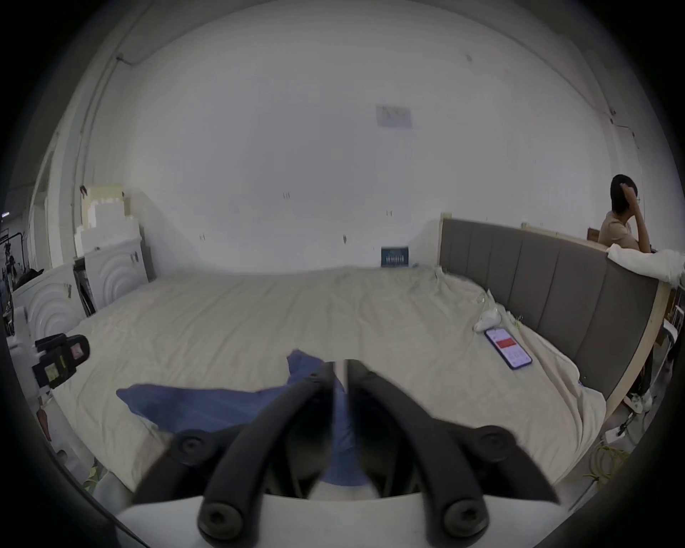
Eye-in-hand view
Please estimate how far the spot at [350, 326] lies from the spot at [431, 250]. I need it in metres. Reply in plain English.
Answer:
That's roughly 0.894 meters.
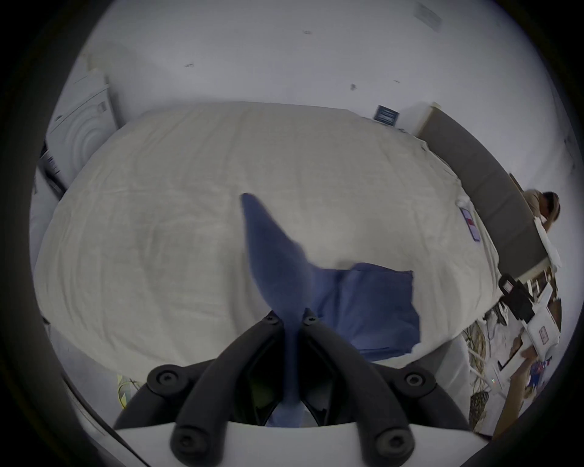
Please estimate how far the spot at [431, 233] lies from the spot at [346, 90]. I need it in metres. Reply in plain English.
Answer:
That's roughly 0.944 meters.
